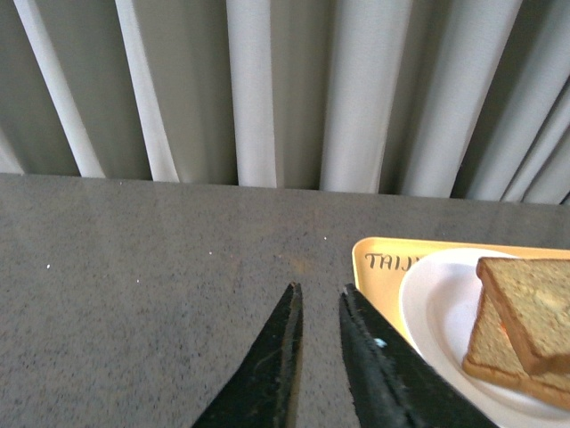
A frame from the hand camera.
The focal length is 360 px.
Give me the depth of pixel (208, 221). Answer in cm.
=> 48.1
Relative to the camera, is pixel (15, 405) farther off than pixel (29, 42)?
=> No.
Tell me how far into the scene pixel (456, 382) sits, measured from the camera. Answer in cm.
=> 27.4
